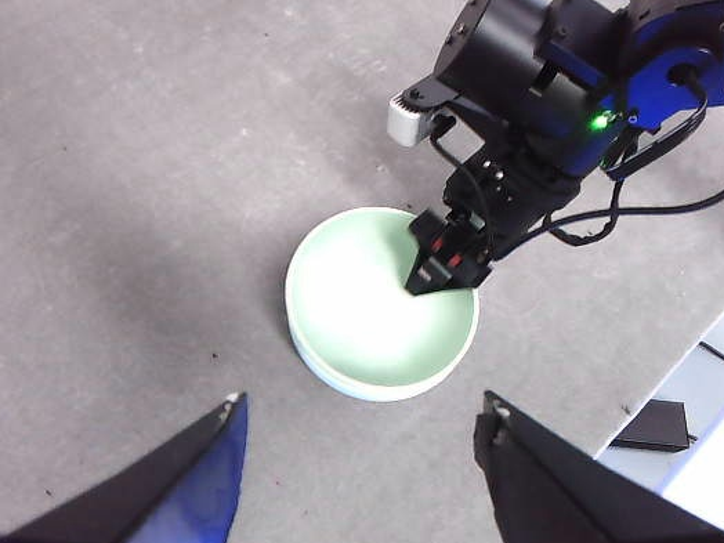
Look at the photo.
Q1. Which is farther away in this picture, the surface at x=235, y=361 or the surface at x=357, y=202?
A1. I'd go with the surface at x=357, y=202.

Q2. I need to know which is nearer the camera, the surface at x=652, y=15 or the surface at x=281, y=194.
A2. The nearer one is the surface at x=652, y=15.

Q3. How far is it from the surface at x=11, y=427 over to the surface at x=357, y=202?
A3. Best guess: 32.6 cm.

